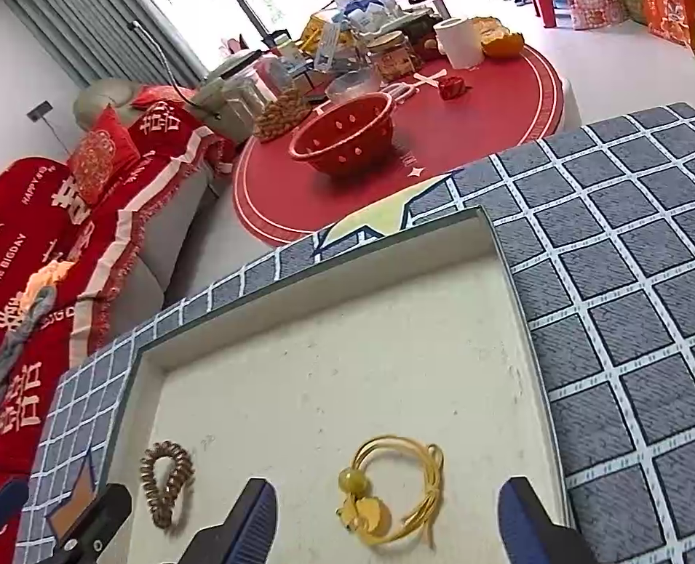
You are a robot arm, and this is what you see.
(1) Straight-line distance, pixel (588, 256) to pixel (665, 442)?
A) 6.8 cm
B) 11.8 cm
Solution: B)
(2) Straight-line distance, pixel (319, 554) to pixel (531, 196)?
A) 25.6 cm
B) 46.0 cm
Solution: A)
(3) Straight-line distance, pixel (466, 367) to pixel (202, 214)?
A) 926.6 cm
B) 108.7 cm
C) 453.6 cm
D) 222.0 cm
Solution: D)
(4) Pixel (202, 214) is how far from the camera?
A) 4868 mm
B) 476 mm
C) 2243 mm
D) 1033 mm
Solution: C)
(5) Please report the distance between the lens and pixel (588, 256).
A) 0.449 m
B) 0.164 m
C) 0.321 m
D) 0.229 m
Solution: D)
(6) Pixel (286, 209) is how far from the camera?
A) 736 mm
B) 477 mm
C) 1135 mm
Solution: A)
